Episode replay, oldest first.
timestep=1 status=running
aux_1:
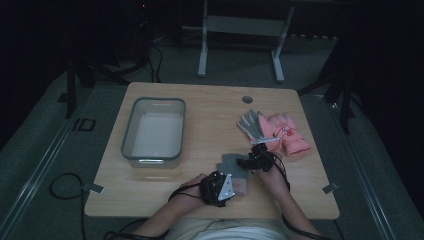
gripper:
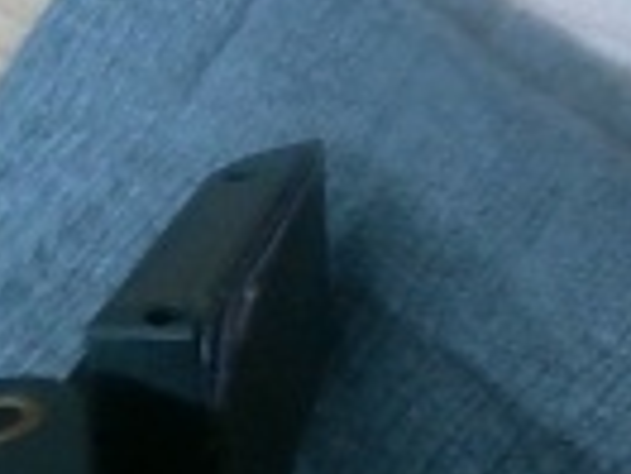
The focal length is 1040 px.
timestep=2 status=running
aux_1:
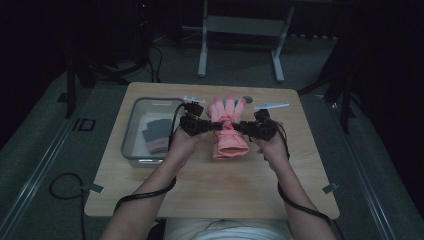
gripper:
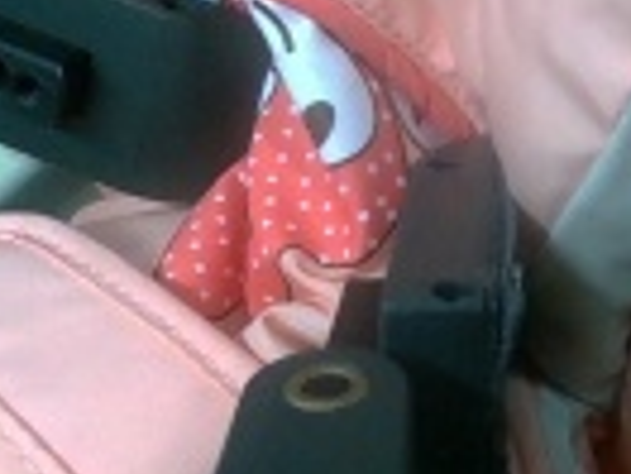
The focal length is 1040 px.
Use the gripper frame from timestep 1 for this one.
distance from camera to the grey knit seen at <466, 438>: 8.7 cm
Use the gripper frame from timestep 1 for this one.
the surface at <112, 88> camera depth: 11.4 cm
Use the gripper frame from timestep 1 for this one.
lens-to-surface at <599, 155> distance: 9.0 cm
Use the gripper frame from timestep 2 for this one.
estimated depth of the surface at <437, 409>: 7.4 cm
